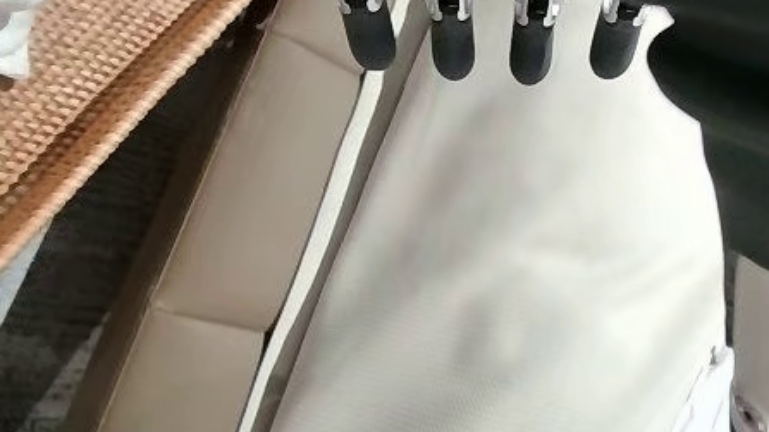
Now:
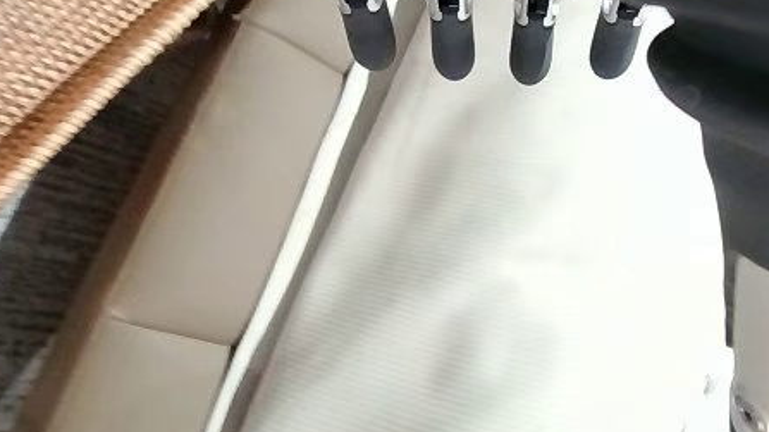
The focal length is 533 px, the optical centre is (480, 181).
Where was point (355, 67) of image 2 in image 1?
[370, 70]
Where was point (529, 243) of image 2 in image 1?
[538, 232]
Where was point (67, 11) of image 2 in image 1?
[101, 25]
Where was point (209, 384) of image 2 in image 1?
[247, 368]
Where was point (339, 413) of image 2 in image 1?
[369, 392]
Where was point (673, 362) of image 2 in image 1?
[677, 340]
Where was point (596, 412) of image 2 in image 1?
[604, 386]
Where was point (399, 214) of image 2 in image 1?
[417, 207]
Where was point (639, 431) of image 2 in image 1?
[645, 404]
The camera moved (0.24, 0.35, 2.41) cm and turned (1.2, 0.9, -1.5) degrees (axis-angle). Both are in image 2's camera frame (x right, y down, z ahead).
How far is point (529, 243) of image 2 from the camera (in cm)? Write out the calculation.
In image 1: (538, 232)
Lens distortion: small
Corrected for the turn = (538, 232) rotated by (-1.2, -0.9, 1.5) degrees = (528, 245)
Disparity in y = 245 - 243 = 2 px, too small to triangulate
Depth ≈ 33.8 cm
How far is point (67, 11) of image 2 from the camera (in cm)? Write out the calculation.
In image 1: (101, 25)
Lens distortion: small
Corrected for the turn = (101, 25) rotated by (-1.2, -0.9, 1.5) degrees = (95, 25)
Disparity in x = 95 - 67 = 28 px
Pixels from centre = 95 - 480 = -385 px
Depth = (focal length · move right - pixels from centre · move ahead) / disparity = (533 · 0.24 - (-385) · 2.41) / 28 = (127.92 - (-927.85)) / 28 = 1055.77 / 28 = 37.7 cm
